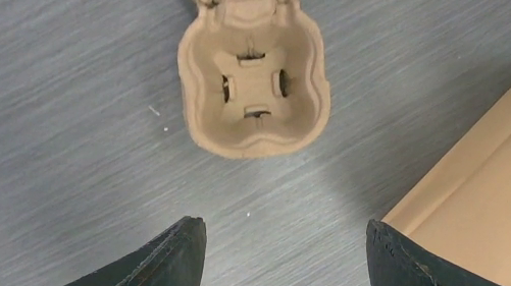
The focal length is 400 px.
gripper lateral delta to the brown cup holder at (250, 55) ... Left 0.029m.
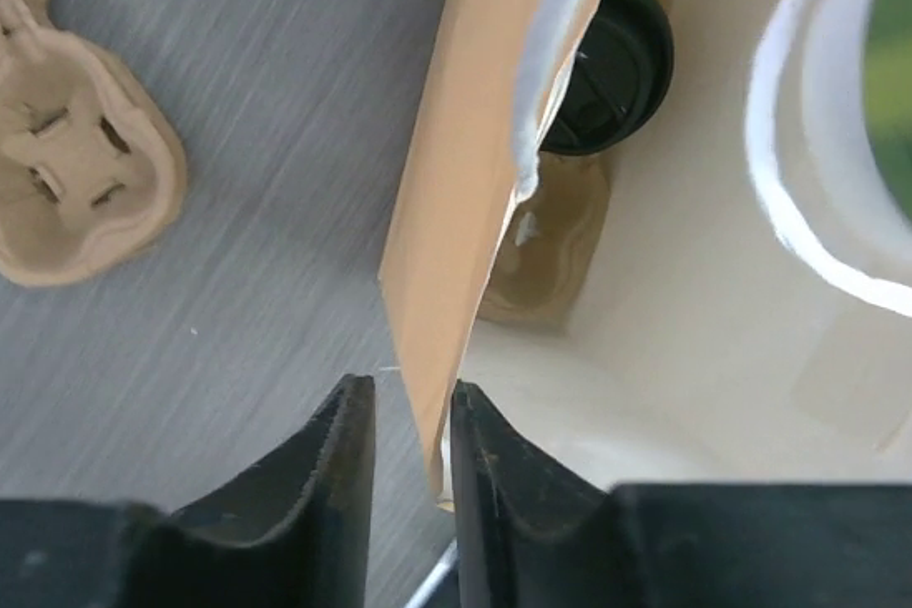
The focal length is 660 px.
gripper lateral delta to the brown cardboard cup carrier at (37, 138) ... Left 0.194m.
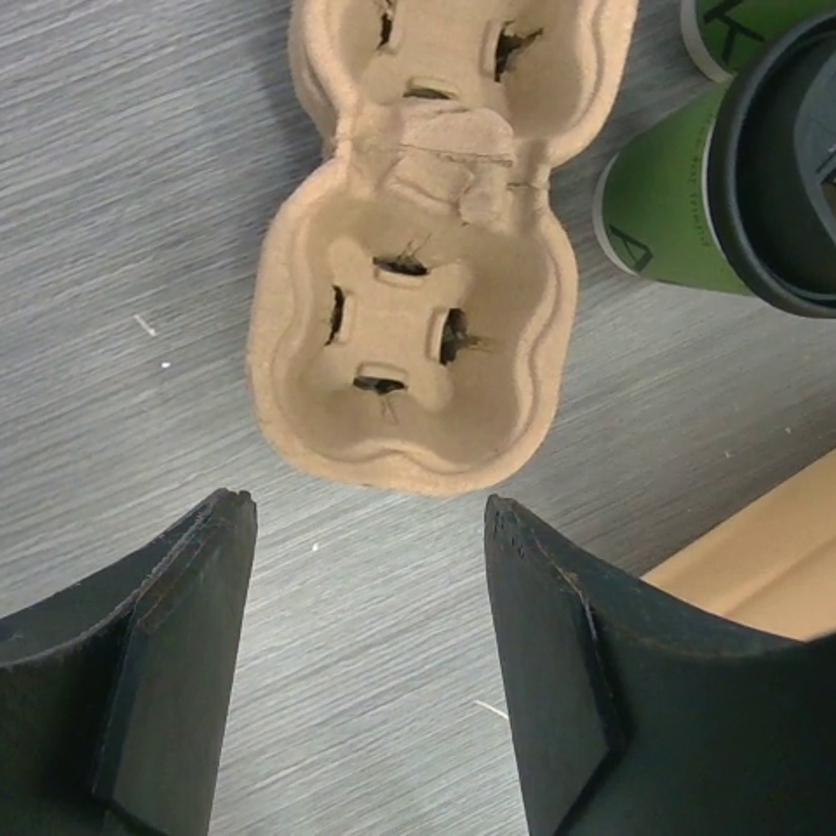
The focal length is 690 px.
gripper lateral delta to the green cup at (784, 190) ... Right 0.114m.
